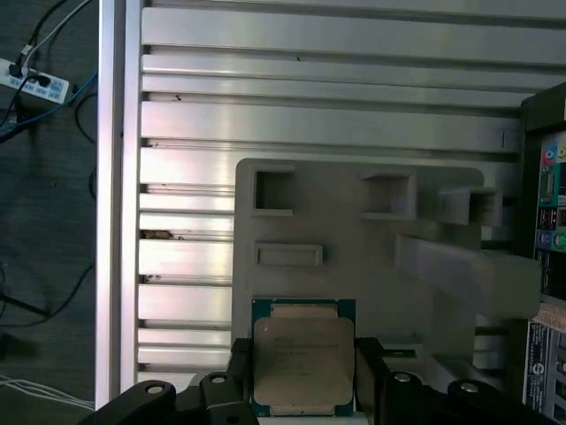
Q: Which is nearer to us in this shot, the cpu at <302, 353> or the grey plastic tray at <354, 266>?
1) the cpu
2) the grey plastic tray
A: 1)
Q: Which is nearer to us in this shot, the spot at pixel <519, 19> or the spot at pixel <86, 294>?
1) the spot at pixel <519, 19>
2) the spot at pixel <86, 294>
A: 1)
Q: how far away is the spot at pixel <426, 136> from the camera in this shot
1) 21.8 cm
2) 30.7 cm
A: 2)
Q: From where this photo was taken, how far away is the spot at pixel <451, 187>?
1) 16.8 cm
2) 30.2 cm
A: 2)
